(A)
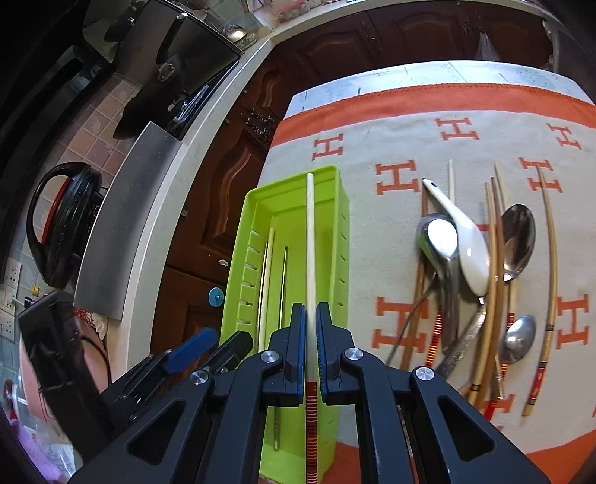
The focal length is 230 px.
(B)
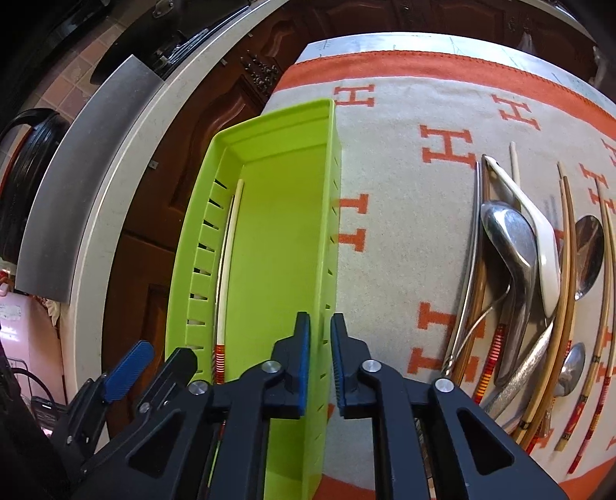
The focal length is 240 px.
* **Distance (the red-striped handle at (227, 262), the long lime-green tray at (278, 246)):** 4.8 cm.
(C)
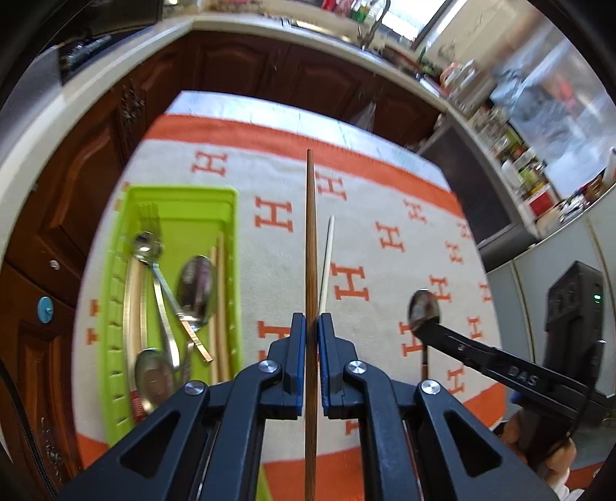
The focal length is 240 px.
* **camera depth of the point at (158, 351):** 15.2 cm.
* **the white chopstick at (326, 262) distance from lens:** 27.4 cm.
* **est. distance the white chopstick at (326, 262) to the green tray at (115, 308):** 22.6 cm.
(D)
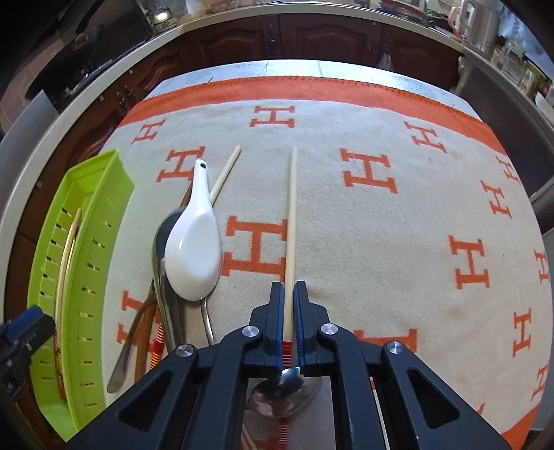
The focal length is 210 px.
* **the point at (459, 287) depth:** 12.2 cm.
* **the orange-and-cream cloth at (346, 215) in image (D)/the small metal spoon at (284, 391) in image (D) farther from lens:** The orange-and-cream cloth.
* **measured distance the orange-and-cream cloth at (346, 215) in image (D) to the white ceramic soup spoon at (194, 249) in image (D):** 10.6 cm.
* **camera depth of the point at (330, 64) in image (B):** 23.3 cm.
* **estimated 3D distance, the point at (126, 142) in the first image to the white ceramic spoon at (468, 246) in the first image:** 106.2 cm.
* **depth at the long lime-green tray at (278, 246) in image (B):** 17.9 cm.
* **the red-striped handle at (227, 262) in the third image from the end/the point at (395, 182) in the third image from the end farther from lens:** The red-striped handle at (227, 262) in the third image from the end.
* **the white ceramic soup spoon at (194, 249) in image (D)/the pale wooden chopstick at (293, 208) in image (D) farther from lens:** The pale wooden chopstick.
